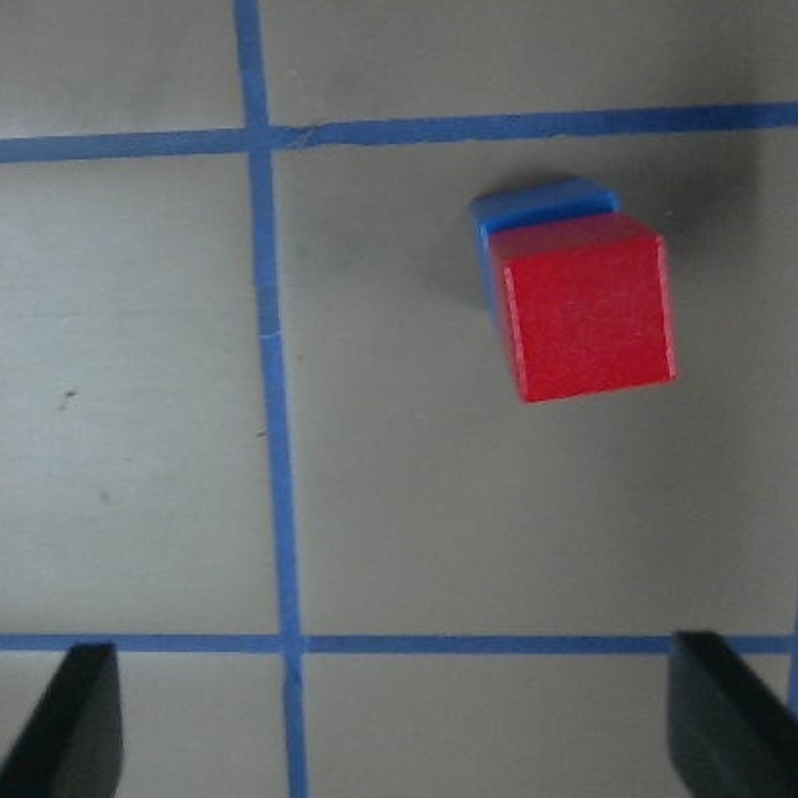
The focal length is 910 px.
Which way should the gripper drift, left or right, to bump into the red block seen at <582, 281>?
right
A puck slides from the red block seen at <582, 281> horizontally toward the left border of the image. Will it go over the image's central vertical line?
yes
